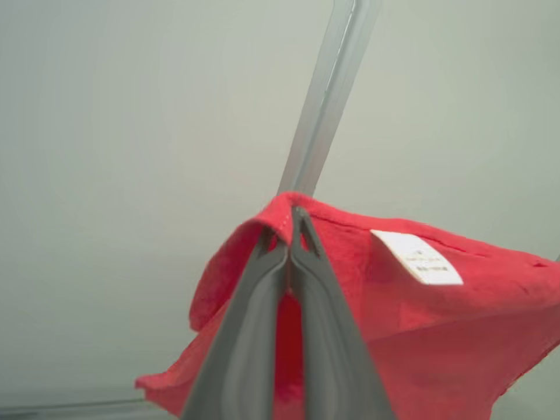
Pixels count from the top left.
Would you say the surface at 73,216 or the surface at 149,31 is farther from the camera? the surface at 73,216
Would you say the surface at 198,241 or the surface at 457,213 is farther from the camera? the surface at 457,213
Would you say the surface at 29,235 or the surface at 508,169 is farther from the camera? the surface at 508,169
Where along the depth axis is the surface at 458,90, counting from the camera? 447 millimetres
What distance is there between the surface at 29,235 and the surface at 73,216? 63 millimetres
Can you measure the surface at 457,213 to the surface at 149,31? 610 millimetres
